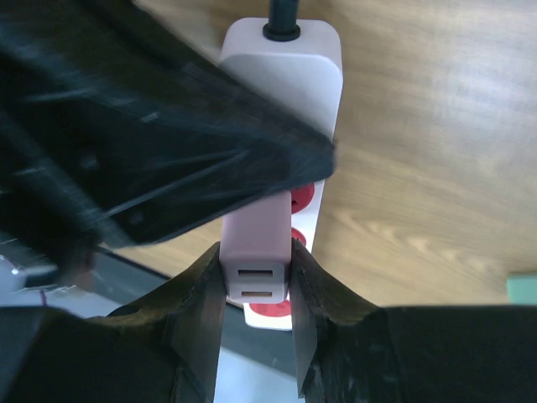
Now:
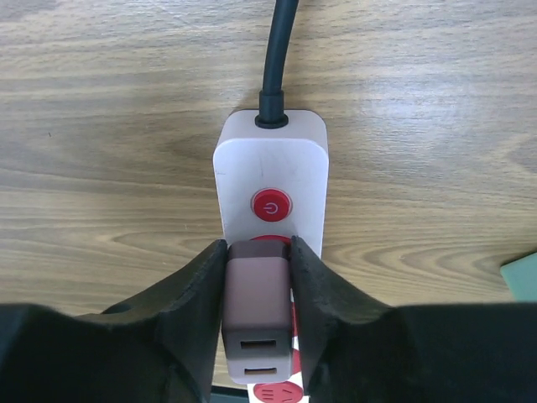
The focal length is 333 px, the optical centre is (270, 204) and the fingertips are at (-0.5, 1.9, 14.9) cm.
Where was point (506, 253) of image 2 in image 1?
[518, 264]
